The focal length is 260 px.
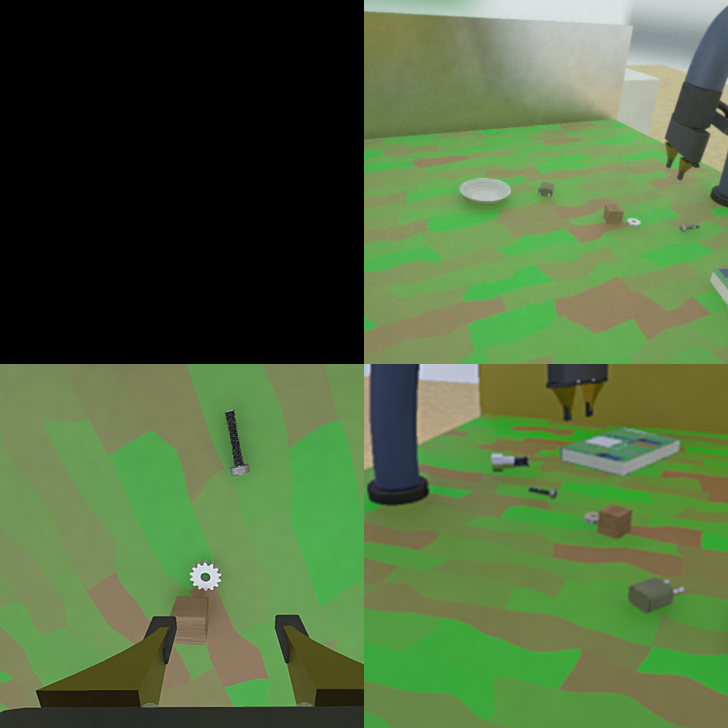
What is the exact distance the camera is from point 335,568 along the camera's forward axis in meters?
0.22

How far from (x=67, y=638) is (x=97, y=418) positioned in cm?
22.8

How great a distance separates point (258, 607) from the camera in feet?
0.81

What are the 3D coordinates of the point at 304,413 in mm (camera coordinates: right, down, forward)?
(88, -95, 178)

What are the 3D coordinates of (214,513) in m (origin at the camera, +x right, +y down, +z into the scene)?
(0.029, -0.027, 0.220)

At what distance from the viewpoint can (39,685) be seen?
1.139ft

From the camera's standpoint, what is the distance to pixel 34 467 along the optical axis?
0.24 metres

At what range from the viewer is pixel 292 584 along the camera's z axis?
23.1cm

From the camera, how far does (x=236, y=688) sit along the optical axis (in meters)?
0.29

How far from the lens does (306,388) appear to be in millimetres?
172

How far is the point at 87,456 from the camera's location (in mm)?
223

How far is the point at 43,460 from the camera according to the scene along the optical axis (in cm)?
23.2

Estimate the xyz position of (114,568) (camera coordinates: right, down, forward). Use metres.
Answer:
(-0.061, 0.021, 0.260)
